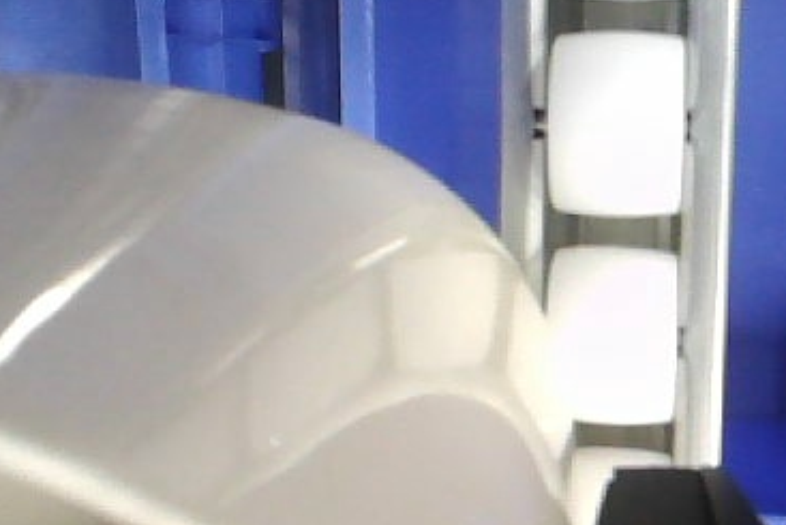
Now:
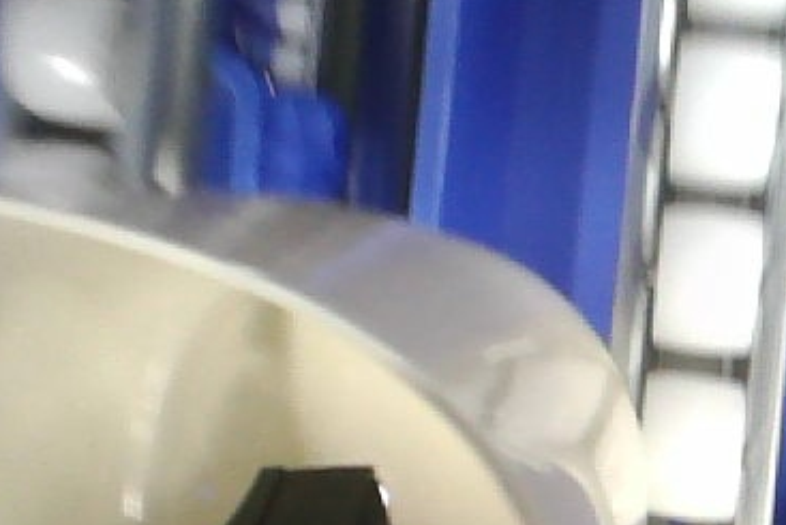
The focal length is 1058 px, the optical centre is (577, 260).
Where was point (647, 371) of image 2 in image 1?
[555, 248]
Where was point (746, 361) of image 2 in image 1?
[680, 224]
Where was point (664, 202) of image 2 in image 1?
[557, 27]
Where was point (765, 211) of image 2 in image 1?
[688, 27]
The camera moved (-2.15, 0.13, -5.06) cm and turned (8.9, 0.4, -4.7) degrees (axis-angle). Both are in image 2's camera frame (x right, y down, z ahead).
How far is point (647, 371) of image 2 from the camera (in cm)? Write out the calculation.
In image 1: (555, 248)
Lens distortion: small
Without the rotation = (555, 248) rotated by (-8.9, -0.4, 4.7) degrees = (542, 411)
Disparity in x = 542 − 647 = -105 px
Pixels from centre = 542 − 577 = -35 px
Depth = (focal length × move right − pixels from centre × move ahead) ÷ disparity = (1058 × (-2.15) − (-35) × (-5.06)) ÷ (-105) = (-2274.7 − 177.1) ÷ (-105) = -2451.8 ÷ (-105) = 23.4 cm
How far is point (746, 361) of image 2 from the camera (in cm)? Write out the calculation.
In image 1: (680, 224)
Lens distortion: small
Without the rotation = (680, 224) rotated by (-8.9, -0.4, 4.7) degrees = (669, 397)
Disparity in x = 669 − 746 = -77 px
Pixels from centre = 669 − 577 = 92 px
Depth = (focal length × move right − pixels from centre × move ahead) ÷ disparity = (1058 × (-2.15) − 92 × (-5.06)) ÷ (-77) = (-2274.7 − (-465.52)) ÷ (-77) = -1809.18 ÷ (-77) = 23.5 cm
